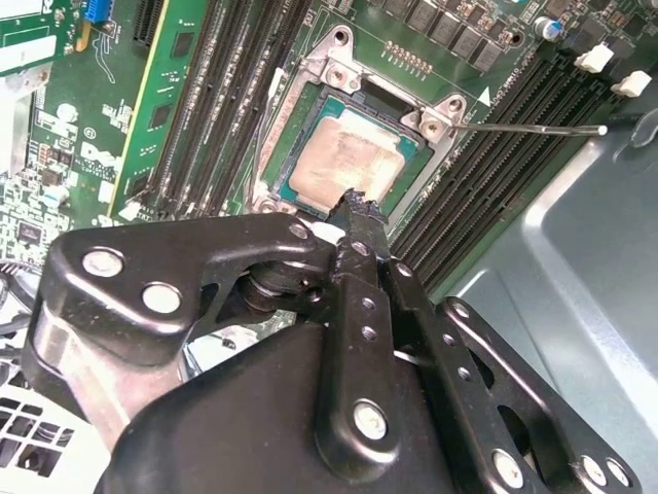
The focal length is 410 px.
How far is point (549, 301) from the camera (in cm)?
17.1
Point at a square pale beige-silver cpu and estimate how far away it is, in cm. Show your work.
Pixel: (351, 153)
Edges: (324, 212), (372, 122)
Apparent span = √((372 − 324)² + (212 − 122)²) = 102 px
True span ≈ 4.8 cm
Distance = focal length × true span / apparent span = 410 × 4.8 / 102 = 19.3 cm
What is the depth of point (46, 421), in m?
0.237
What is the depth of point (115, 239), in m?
0.075
